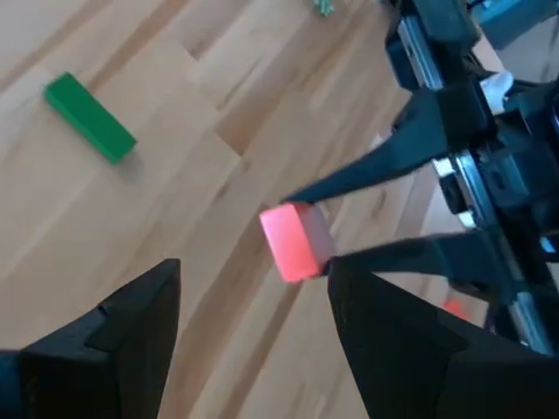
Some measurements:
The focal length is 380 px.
<question>Is the red-orange block at pixel <292, 222> positioned less than 3.1 in from the arm's fingertips?</question>
<answer>Yes.</answer>
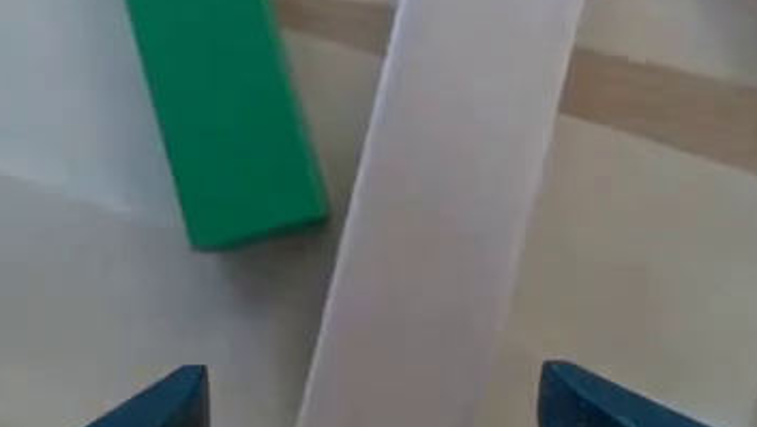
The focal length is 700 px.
<question>Is the green block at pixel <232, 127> positioned less than 2.7 in from the arm's fingertips?</question>
<answer>Yes.</answer>
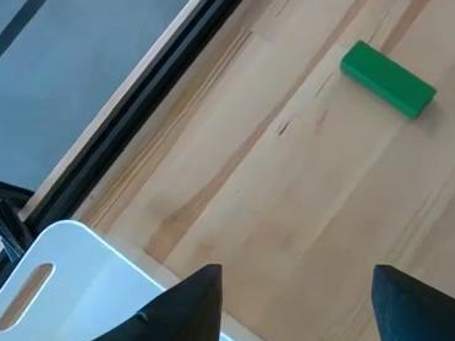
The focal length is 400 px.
<question>Is the green block positioned less than 20 in from the arm's fingertips?</question>
<answer>Yes.</answer>
